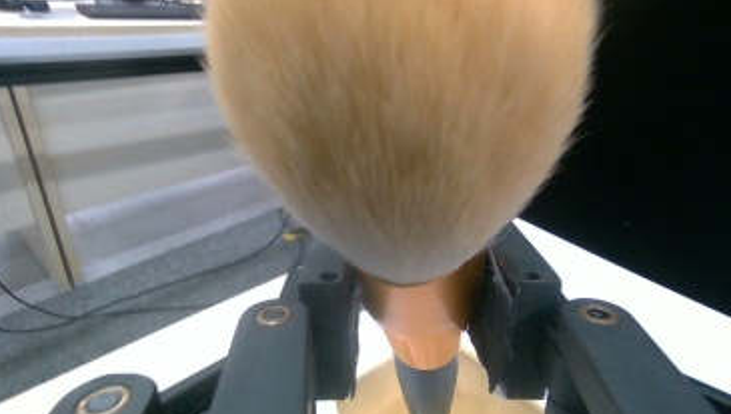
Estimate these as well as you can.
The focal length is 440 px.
depth reading for the spot at column 269, row 345 (cm) = 6.5
depth reading for the spot at column 37, row 57 (cm) = 72.4
depth reading for the spot at column 147, row 143 (cm) = 129.1
depth reading for the spot at column 225, row 257 (cm) = 154.7
depth reading for the spot at column 157, row 135 (cm) = 130.2
depth reading for the spot at column 131, row 15 (cm) = 110.7
the spot at column 385, row 393 distance from viewpoint (cm) = 20.5
